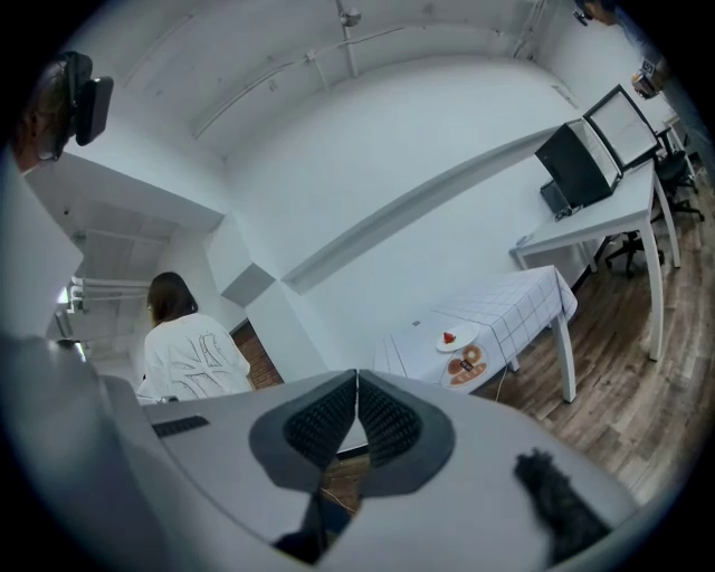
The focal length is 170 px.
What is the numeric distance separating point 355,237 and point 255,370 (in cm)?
143.6

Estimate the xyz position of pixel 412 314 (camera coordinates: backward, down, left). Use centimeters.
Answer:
(-108.5, 17.6, -35.5)

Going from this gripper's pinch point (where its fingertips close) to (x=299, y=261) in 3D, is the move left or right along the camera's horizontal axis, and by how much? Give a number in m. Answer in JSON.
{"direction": "left", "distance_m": 0.389}

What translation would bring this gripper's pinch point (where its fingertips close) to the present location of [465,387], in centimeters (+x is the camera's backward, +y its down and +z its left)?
(-30.8, 24.4, -32.5)

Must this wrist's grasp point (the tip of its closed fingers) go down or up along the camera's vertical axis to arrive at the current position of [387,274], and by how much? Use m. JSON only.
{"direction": "up", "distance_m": 0.145}

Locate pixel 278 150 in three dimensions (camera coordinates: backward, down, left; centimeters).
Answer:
(-114.6, -120.4, 70.3)

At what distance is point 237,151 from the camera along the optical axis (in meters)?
1.231

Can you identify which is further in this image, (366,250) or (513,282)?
(366,250)

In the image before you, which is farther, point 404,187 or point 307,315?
point 307,315

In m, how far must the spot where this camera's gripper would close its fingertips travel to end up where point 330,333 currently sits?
1.120

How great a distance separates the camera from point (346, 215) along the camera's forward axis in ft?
3.383

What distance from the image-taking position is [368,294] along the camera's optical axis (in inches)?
44.65

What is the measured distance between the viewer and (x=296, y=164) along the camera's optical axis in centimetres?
111.0

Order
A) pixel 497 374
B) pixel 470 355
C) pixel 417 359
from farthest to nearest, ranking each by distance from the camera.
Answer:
pixel 497 374
pixel 417 359
pixel 470 355

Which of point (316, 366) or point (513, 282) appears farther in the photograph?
point (316, 366)

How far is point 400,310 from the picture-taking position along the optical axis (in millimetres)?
1099

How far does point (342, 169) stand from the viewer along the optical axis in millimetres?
1049

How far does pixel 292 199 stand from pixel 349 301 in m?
0.856

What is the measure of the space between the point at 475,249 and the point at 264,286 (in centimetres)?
149.4

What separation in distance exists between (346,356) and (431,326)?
680 millimetres

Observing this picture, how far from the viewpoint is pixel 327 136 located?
3.530 feet

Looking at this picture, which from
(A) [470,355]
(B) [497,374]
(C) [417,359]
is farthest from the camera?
(B) [497,374]

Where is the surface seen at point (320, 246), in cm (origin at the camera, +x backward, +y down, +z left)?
(-105.7, -27.0, 25.4)

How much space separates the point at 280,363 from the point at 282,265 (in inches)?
27.59

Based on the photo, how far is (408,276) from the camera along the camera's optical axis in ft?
3.590

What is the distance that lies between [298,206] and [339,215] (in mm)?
325

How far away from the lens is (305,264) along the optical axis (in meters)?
1.122
